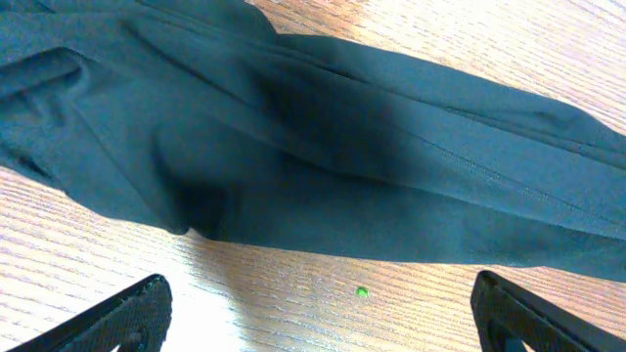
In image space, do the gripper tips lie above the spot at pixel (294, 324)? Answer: yes
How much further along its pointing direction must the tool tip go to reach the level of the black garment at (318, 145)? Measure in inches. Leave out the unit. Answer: 5.0
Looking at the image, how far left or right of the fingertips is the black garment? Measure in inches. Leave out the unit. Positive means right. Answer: 0.1
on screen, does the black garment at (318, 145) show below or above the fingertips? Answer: above
